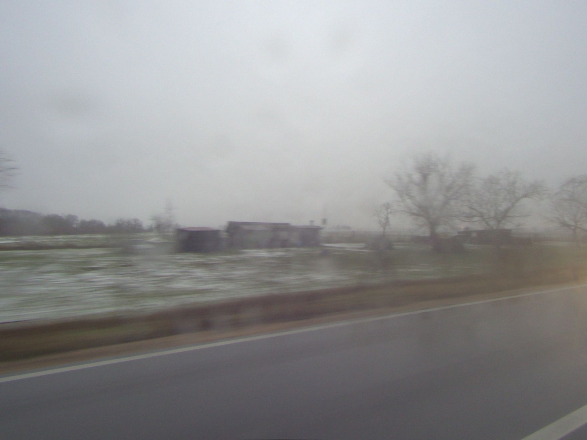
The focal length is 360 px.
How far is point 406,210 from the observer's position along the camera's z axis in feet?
124

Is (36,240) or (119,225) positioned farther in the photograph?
(36,240)

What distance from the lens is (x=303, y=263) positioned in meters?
23.7

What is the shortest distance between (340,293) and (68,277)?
13.7m

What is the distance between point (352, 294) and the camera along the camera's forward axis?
10672 mm

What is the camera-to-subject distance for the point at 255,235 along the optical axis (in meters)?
42.1

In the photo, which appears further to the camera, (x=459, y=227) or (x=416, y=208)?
(x=459, y=227)

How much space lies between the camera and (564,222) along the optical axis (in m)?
36.7

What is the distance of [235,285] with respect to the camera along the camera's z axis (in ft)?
46.2

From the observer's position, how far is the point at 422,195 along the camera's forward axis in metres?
36.6

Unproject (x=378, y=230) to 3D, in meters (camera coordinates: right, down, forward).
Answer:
(2.89, 0.35, 12.48)

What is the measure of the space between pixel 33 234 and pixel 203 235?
19.1 m

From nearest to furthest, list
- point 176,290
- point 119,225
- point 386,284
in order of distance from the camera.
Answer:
point 386,284 < point 176,290 < point 119,225

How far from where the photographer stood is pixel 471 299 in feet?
26.1

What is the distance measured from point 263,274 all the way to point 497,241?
35.4 ft

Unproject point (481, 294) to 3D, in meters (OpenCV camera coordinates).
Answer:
(4.78, 1.84, 9.29)

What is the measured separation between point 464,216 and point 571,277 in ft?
75.0

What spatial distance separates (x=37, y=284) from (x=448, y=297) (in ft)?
50.5

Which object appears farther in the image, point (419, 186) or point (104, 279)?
point (419, 186)

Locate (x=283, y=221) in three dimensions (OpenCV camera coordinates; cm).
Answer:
(-146, 18, 5018)

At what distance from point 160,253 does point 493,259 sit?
23.5 m

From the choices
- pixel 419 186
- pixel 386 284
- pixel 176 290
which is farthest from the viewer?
pixel 419 186

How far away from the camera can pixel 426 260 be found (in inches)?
1027
